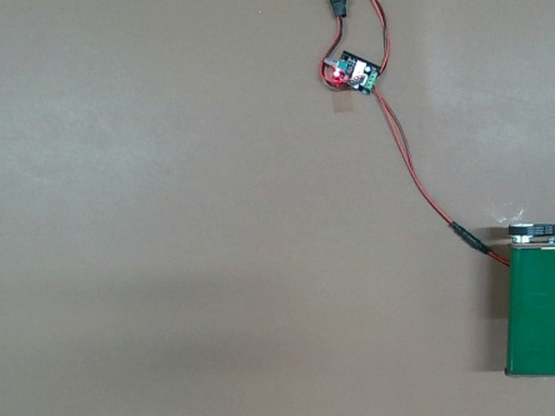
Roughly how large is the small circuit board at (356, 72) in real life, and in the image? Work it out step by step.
Actual size ~ 6.2 cm
Endpoints: (328, 60), (376, 81)
Apparent size = sqrt((376 - 328)**2 + (81 - 60)**2) = 52 px
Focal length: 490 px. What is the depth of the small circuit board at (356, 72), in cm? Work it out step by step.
Distance from the camera = focal length * actual size / apparent size = 490 * 6.2 / 52 = 58.4 cm
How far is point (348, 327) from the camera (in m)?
0.635
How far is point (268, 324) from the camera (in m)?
0.638
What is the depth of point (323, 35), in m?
0.571
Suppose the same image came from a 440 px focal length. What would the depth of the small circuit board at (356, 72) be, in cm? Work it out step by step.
Distance from the camera = focal length * actual size / apparent size = 440 * 6.2 / 52 = 52.5 cm
